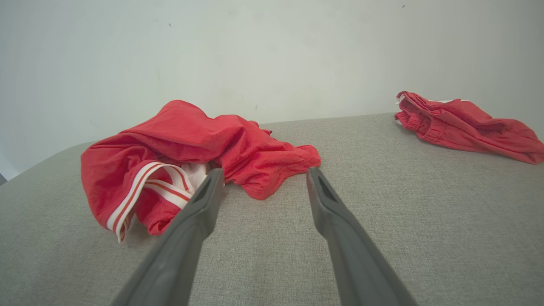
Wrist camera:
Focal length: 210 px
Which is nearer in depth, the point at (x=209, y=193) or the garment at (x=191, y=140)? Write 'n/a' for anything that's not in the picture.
The point at (x=209, y=193).
